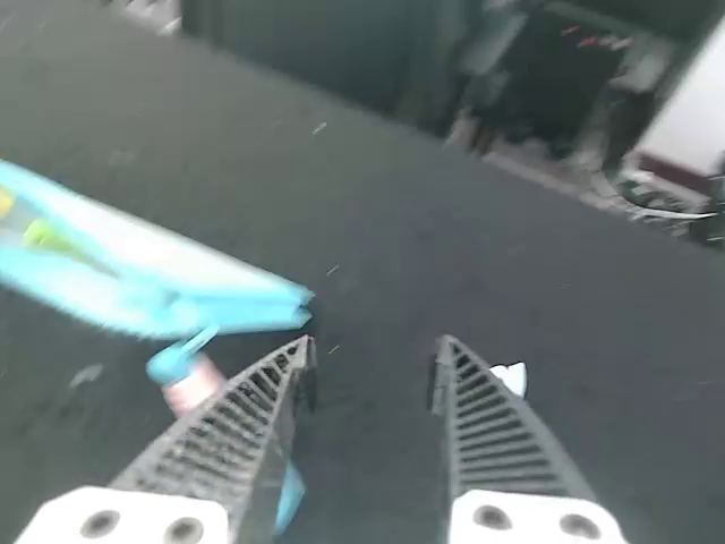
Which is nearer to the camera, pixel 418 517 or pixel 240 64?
pixel 418 517

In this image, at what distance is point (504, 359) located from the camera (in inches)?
13.54

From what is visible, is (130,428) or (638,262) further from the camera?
(638,262)

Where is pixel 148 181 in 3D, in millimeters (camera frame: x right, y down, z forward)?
(-169, -69, 421)

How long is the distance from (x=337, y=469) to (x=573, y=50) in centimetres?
129.5

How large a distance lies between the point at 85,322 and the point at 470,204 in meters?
0.299

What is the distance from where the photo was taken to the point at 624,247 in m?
0.400

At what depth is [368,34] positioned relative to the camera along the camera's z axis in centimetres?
70.8

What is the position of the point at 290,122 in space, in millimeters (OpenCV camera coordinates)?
(-60, -132, 470)

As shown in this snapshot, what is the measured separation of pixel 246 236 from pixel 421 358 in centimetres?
16.1

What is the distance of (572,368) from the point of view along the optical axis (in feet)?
1.137

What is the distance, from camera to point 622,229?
411mm

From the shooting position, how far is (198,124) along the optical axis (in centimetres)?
46.6

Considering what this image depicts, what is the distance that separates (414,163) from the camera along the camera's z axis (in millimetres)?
446

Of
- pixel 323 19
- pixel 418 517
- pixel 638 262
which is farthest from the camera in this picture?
pixel 323 19

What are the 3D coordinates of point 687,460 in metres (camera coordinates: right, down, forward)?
(0.209, 0.122, 0.325)

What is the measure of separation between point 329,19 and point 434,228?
17.43 inches

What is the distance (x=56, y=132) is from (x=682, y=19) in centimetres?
131.3

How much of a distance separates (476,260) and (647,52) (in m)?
1.180

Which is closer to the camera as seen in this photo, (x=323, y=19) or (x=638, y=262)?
(x=638, y=262)

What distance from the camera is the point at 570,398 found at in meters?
0.338

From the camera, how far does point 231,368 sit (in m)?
0.330

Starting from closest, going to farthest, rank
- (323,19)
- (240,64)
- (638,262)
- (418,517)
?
(418,517) → (638,262) → (240,64) → (323,19)
